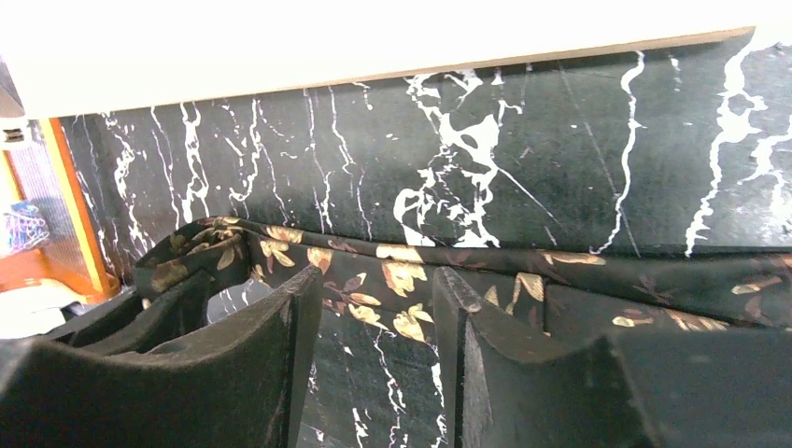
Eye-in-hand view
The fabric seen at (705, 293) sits 122 mm from the gripper's fingertips.
